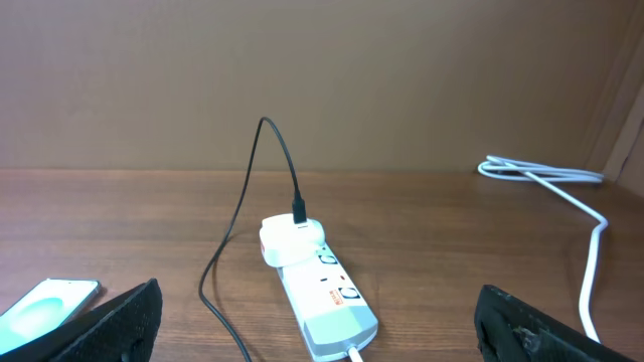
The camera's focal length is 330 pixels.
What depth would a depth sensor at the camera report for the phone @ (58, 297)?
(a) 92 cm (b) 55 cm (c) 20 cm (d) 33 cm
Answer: d
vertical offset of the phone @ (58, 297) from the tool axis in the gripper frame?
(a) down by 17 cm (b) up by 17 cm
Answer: a
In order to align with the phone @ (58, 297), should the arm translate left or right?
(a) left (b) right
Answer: a
